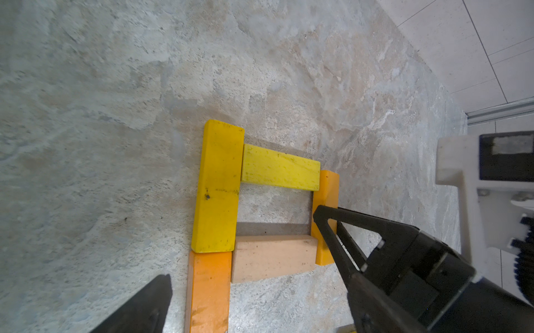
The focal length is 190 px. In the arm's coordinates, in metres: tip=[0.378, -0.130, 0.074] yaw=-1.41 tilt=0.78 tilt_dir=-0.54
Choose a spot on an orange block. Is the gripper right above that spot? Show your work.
Orange block: pixel (210, 266)
Where the gripper would land: (223, 255)
Gap right in the image ≈ -0.009 m
Gap up in the image ≈ -0.006 m
Image right, in the arm's axes = (cos(yaw), sin(yaw)) = (cos(-1.41), sin(-1.41)) = (0.160, -0.987)
Image up, in the arm's axes = (-sin(yaw), cos(yaw)) = (0.987, 0.160)
Move = gap right × image right + gap up × image up = -0.009 × (0.160, -0.987) + (-0.006) × (0.987, 0.160) = (-0.007, 0.008) m
Target = tip + move = (0.378, -0.130) + (-0.007, 0.008) = (0.371, -0.122) m
Length of the move = √((-0.007)² + 0.008²) = 0.011 m
Lined up (within 0.02 m)? 0.011 < 0.02, so yes
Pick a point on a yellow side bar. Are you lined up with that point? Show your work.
Yellow side bar: pixel (273, 168)
Where the gripper would land: (223, 255)
Gap right in the image ≈ 0.041 m
Gap up in the image ≈ 0.061 m
Image right, in the arm's axes = (cos(yaw), sin(yaw)) = (cos(-1.41), sin(-1.41)) = (0.160, -0.987)
Image up, in the arm's axes = (-sin(yaw), cos(yaw)) = (0.987, 0.160)
Move = gap right × image right + gap up × image up = 0.041 × (0.160, -0.987) + 0.061 × (0.987, 0.160) = (0.067, -0.031) m
Target = tip + move = (0.378, -0.130) + (0.067, -0.031) = (0.445, -0.161) m
Length of the move = √(0.067² + (-0.031)²) = 0.074 m
Lined up (within 0.02 m)? 0.074 ≥ 0.02, so no
